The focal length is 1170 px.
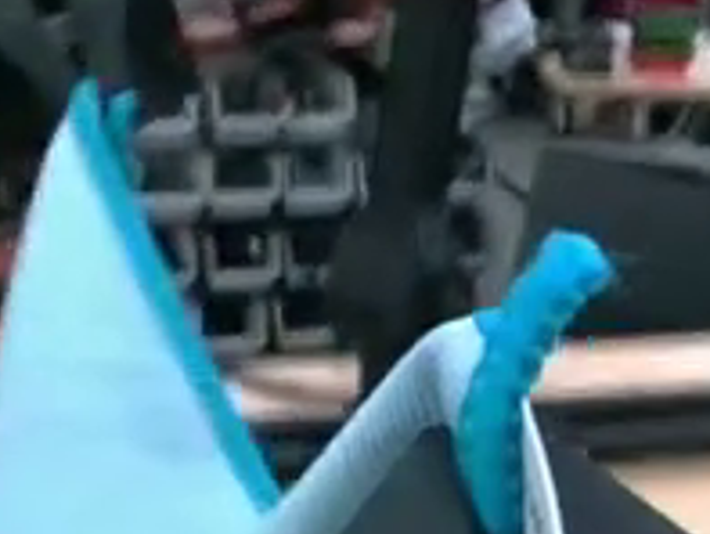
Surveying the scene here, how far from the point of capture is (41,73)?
31.1 cm

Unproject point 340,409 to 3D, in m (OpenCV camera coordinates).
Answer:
(-0.010, 0.099, 0.811)

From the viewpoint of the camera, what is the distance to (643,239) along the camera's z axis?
7.314 feet

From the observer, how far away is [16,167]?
0.356 meters

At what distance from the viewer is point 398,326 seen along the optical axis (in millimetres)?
729

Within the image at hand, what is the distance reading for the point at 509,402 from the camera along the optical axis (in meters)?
0.096

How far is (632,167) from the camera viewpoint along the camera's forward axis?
2238 millimetres

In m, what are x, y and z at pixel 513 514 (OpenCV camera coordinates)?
(0.012, 0.018, 0.087)

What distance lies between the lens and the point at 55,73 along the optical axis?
0.310 meters

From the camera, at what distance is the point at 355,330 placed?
74.6 centimetres

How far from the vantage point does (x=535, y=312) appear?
0.100 meters
